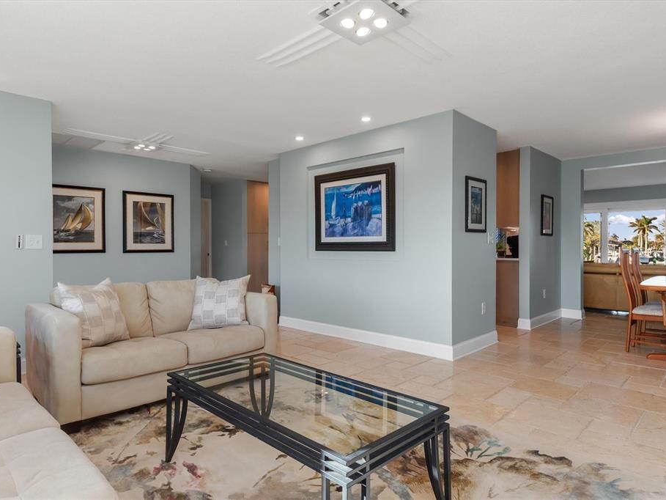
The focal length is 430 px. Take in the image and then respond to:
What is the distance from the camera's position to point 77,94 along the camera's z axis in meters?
3.58

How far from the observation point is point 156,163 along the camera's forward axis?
247 inches

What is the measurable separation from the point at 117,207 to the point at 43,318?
12.2 ft

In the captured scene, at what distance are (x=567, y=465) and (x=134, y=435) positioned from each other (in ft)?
7.67

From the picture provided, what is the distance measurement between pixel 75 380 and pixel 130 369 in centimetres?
30

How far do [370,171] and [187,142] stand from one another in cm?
235

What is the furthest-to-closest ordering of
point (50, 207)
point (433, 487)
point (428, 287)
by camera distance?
point (428, 287), point (50, 207), point (433, 487)

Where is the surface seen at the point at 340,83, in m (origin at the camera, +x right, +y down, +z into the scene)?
(0.06, -1.33, 3.42)

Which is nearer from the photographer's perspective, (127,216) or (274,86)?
(274,86)

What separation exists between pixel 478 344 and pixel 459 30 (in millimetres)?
3212

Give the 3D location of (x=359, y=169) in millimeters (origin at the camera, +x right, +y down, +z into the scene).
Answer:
(303, -931, 4991)

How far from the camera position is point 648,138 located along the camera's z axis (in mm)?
5417

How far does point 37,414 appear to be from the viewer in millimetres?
1646

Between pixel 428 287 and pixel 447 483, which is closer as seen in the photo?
pixel 447 483

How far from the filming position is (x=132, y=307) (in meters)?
3.22

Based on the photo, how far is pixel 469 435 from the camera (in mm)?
2533

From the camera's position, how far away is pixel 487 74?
3.30 m

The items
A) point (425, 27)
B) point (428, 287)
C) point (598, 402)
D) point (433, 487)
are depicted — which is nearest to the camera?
point (433, 487)

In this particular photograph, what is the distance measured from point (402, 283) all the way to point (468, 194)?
1144 mm

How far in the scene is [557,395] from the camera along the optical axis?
3.27 metres

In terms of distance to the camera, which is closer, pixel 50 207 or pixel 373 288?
pixel 50 207

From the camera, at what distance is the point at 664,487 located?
202 centimetres

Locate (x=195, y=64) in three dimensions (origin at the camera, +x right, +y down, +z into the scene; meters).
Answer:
(-0.99, -1.32, 3.04)
